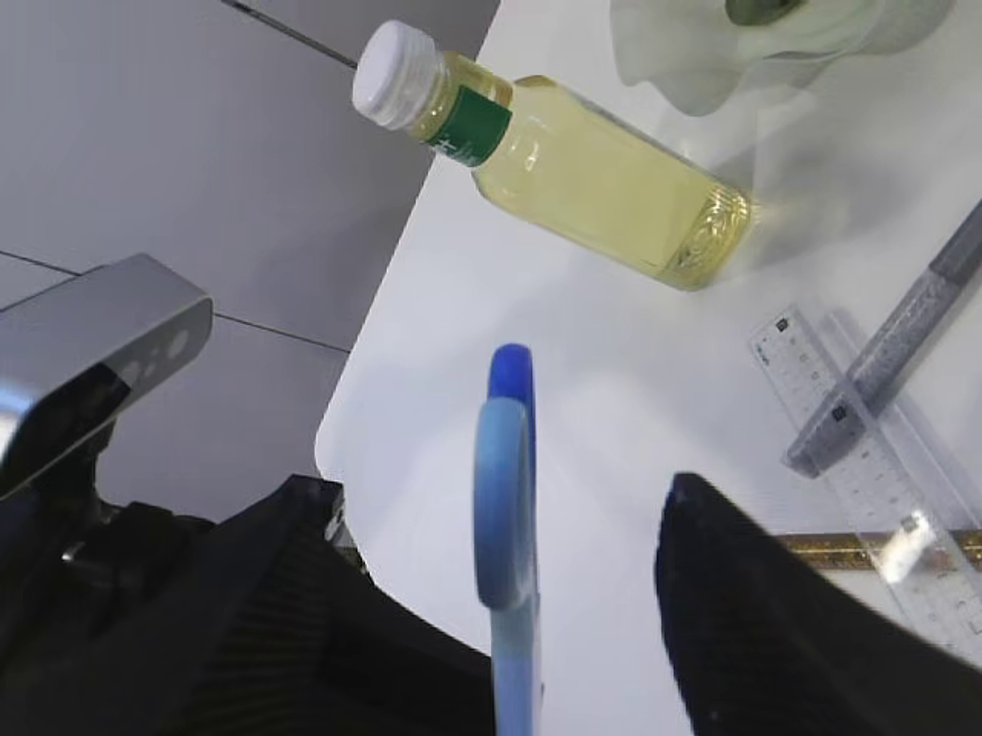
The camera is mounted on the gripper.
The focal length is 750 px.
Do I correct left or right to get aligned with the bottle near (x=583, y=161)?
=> Right
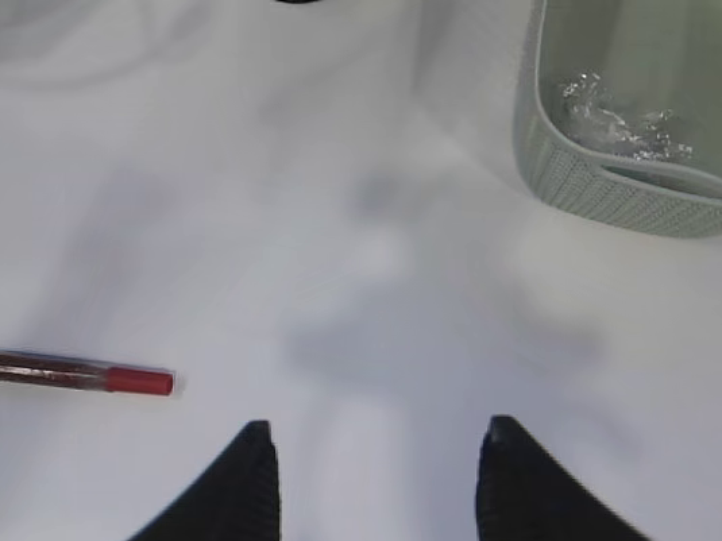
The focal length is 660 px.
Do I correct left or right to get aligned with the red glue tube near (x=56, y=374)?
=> Left
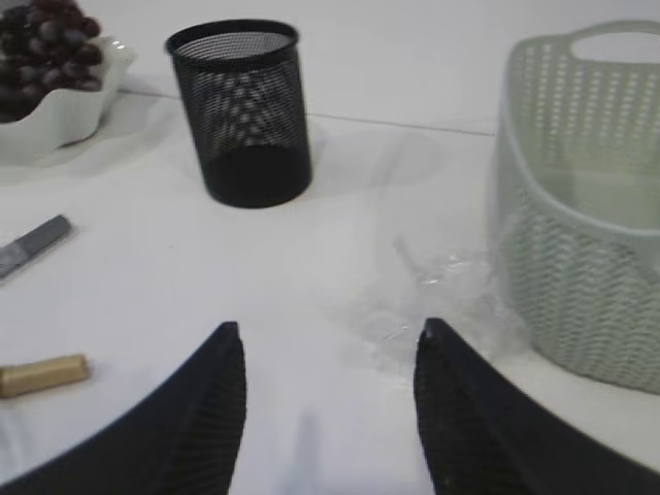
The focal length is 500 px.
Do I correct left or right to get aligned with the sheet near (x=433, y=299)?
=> Right
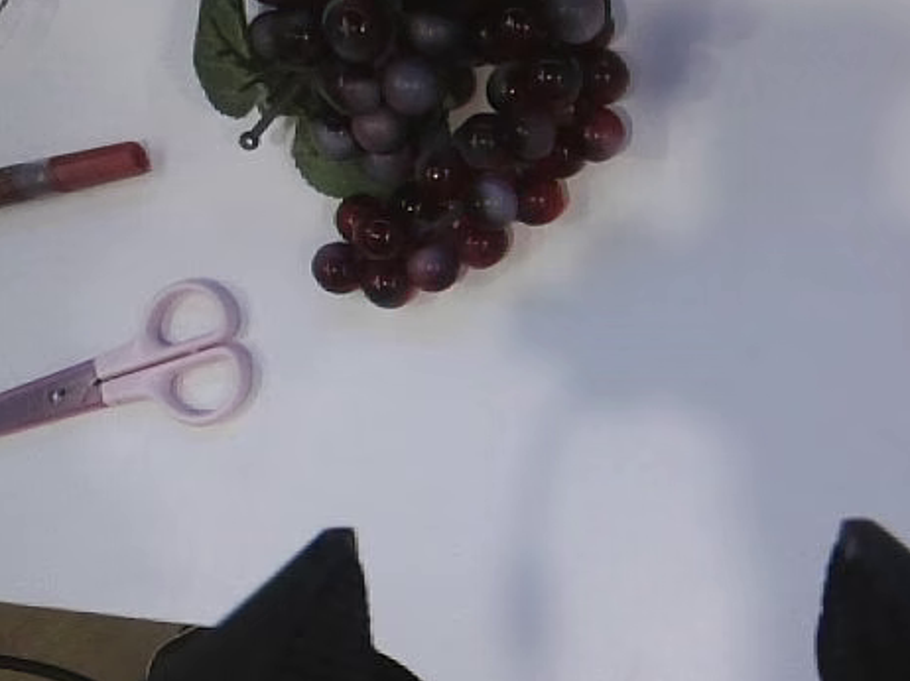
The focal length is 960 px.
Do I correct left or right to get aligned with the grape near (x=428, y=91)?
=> Left
